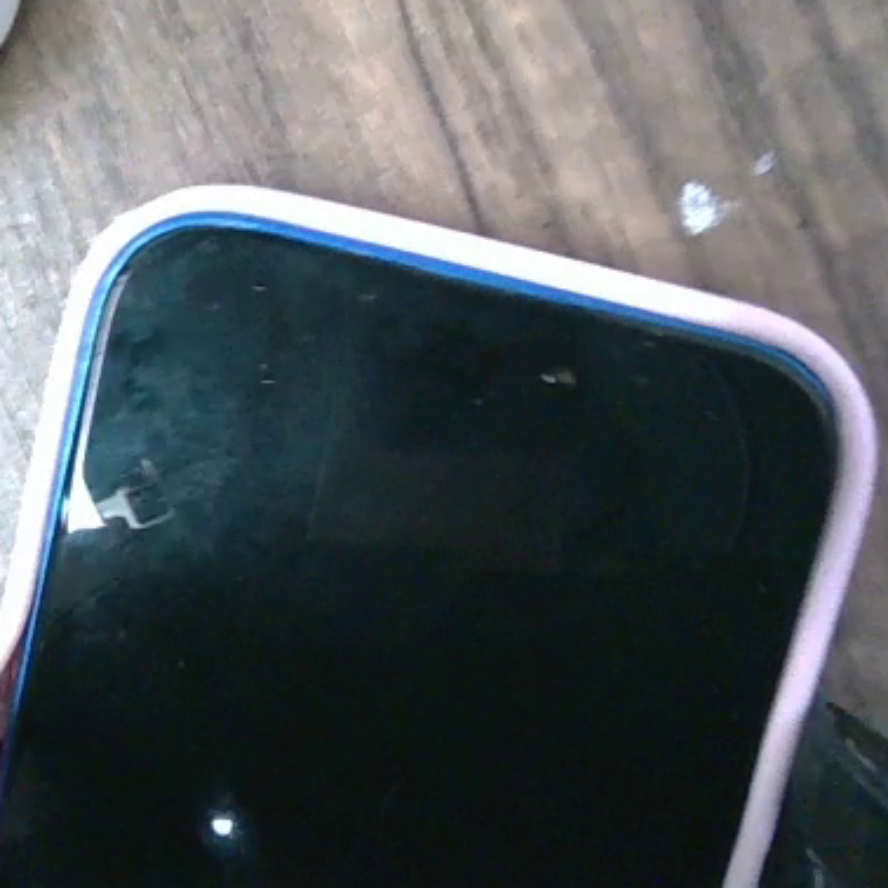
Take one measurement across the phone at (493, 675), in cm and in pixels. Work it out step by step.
Actual size ≈ 8.2 cm
Edge pixels: (13, 559), (791, 747)
Size in the image = √((791 − 13)² + (747 − 559)²) = 800 px
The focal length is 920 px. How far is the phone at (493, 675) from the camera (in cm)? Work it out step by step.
Depth = focal length × actual size / size in the image = 920 × 8.2 / 800 = 9.4 cm
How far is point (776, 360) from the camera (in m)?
0.089
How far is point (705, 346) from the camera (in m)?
0.089
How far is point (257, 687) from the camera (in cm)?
9.4
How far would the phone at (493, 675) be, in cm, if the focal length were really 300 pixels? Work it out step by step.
Depth = focal length × actual size / size in the image = 300 × 8.2 / 800 = 3.1 cm
